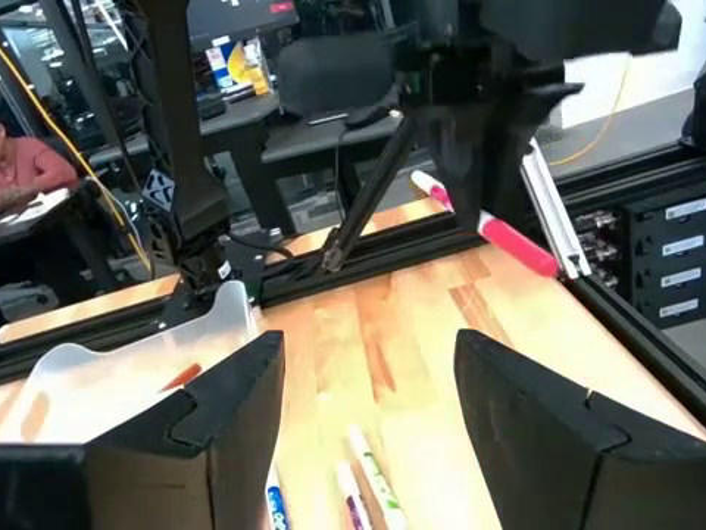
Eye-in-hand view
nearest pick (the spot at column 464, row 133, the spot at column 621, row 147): the spot at column 464, row 133
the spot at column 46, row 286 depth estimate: 8.2 ft
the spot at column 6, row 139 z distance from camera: 7.6 ft
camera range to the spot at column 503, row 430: 0.3 ft
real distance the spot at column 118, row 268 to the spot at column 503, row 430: 7.4 ft
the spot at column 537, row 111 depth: 0.8 ft
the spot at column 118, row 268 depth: 6.8 ft
